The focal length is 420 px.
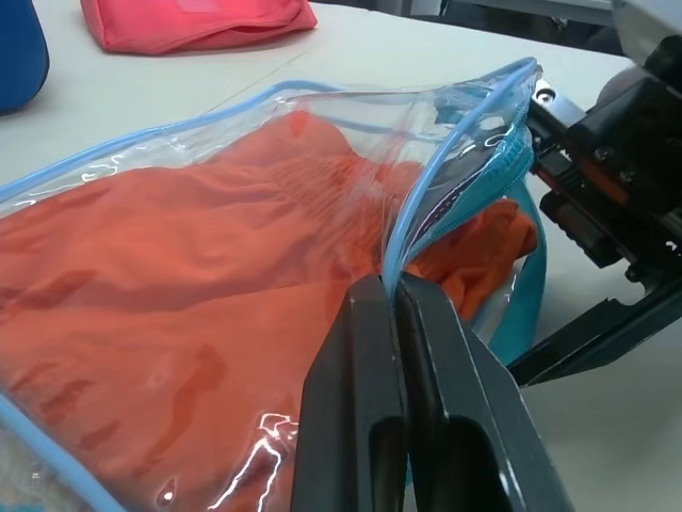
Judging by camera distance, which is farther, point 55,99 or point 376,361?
point 55,99

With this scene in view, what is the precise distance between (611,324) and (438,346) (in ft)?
0.32

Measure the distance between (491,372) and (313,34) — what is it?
523 millimetres

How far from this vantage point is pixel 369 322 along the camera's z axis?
0.230 feet

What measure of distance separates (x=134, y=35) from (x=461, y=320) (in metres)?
0.47

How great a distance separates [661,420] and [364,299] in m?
0.15

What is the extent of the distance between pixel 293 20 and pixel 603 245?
0.43 meters

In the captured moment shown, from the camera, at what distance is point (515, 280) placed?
0.16 m

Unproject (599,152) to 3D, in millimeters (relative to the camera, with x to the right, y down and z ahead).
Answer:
(88, -36, 142)

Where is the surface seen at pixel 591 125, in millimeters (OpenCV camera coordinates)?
(85, -45, 141)

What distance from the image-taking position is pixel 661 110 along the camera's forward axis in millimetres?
127

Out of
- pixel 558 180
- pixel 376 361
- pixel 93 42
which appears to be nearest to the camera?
pixel 376 361

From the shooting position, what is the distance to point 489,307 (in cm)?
15.6

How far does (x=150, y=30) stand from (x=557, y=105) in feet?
1.36

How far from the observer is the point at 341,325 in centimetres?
7.4

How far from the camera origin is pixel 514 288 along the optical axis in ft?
0.53

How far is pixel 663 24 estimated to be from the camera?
0.361ft

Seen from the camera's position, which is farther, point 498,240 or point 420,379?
point 498,240

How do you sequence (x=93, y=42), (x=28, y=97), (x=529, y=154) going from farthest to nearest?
(x=93, y=42) > (x=28, y=97) > (x=529, y=154)

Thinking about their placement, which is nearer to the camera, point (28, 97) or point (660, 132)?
point (660, 132)

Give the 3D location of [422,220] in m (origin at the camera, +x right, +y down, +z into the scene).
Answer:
(0.019, -0.009, 0.097)

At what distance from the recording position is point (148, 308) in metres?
0.14

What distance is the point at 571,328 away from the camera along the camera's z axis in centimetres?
14.1
